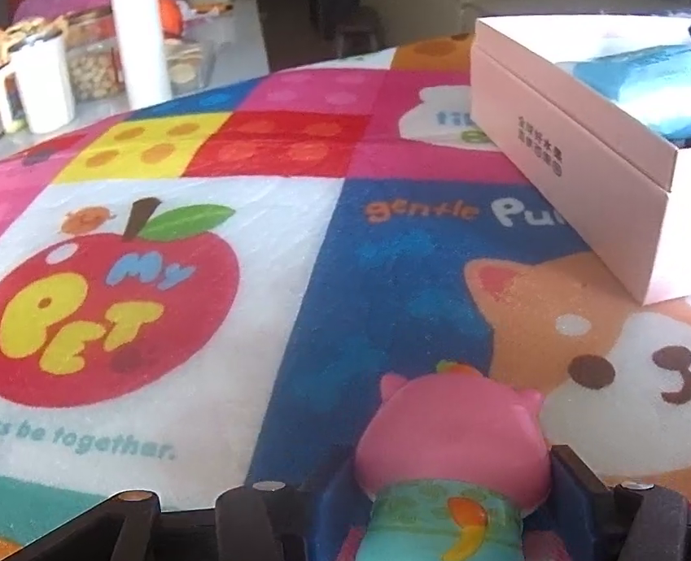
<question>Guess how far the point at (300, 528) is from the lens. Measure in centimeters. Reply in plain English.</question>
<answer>The estimated depth of the point at (300, 528) from the camera is 9.9 cm.</answer>
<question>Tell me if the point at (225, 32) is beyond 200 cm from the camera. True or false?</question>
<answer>false</answer>
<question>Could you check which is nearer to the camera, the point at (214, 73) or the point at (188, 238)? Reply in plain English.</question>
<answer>In the comparison between the point at (214, 73) and the point at (188, 238), the closer to the camera is the point at (188, 238).</answer>
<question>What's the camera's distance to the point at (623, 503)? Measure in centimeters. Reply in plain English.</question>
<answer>Seen from the camera, the point at (623, 503) lies at a depth of 9.5 cm.</answer>
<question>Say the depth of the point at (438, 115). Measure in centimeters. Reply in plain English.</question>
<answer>Relative to the camera, the point at (438, 115) sits at a depth of 38.6 cm.</answer>
